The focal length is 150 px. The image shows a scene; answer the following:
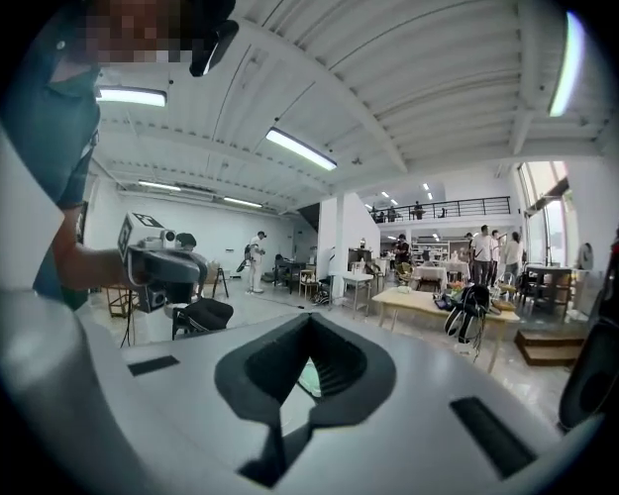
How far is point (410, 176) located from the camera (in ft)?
7.12

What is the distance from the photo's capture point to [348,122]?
1.52 m

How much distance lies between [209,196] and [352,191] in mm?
4183

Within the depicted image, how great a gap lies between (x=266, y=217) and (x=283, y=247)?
1.36 metres

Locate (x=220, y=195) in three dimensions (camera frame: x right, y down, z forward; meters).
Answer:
(-2.816, -1.610, 4.099)

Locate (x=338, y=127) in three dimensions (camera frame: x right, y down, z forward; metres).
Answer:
(0.384, -1.629, 1.631)

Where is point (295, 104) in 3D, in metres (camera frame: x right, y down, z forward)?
(-0.172, -1.662, 1.291)

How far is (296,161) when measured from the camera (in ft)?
8.49

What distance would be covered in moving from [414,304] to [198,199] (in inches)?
222.33

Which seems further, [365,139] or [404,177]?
[404,177]

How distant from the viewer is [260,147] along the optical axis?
2.13 m

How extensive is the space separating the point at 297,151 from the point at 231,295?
3.48 m

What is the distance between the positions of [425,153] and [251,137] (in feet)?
9.32

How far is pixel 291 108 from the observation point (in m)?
1.35

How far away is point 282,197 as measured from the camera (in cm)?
454.3

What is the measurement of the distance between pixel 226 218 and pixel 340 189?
395.2 cm

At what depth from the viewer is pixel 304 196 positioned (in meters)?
4.30

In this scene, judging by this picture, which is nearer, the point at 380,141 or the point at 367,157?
the point at 380,141

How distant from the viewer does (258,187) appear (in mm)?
3884

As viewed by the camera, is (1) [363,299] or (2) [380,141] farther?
(1) [363,299]

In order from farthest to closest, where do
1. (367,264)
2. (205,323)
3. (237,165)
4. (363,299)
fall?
1. (367,264)
2. (363,299)
3. (237,165)
4. (205,323)

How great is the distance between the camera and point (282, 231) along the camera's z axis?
5.74 meters

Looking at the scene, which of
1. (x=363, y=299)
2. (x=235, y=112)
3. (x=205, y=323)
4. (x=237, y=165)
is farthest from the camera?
(x=363, y=299)
